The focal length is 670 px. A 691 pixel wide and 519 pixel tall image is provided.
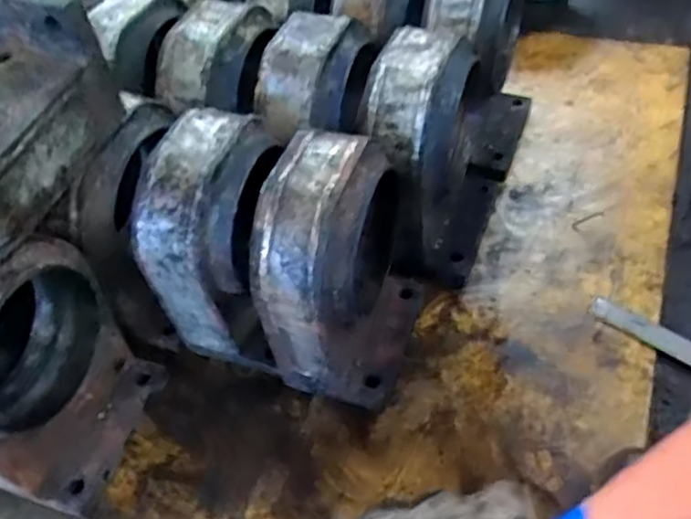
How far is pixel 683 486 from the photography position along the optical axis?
0.31m

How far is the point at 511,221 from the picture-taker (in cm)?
110.3

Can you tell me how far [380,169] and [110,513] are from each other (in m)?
0.51

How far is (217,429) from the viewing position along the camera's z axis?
858 millimetres

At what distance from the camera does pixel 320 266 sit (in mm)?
677

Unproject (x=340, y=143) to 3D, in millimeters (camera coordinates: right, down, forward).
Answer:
(-6, -127, 739)

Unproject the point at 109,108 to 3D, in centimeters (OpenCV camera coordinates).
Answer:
(-25.9, -16.6, 73.6)

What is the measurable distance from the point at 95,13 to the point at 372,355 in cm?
65.5

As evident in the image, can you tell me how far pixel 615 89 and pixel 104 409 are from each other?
3.829 ft

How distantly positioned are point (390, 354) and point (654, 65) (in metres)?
1.03

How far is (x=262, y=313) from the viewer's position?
2.438ft

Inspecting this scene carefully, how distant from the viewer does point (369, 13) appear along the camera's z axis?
100.8 centimetres

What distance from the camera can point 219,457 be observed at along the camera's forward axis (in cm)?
83.4

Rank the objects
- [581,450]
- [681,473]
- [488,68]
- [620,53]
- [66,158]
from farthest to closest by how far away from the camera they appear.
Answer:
[620,53] → [488,68] → [581,450] → [66,158] → [681,473]

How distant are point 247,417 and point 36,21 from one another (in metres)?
0.52

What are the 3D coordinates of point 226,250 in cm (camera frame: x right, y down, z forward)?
(-13.0, -0.9, 73.5)

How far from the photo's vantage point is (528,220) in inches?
43.61

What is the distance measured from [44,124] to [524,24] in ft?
3.86

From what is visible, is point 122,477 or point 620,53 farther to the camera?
point 620,53

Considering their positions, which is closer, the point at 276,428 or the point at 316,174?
the point at 316,174

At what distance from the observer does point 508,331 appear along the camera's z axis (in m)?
0.95

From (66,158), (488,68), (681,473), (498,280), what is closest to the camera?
(681,473)

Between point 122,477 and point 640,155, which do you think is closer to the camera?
point 122,477
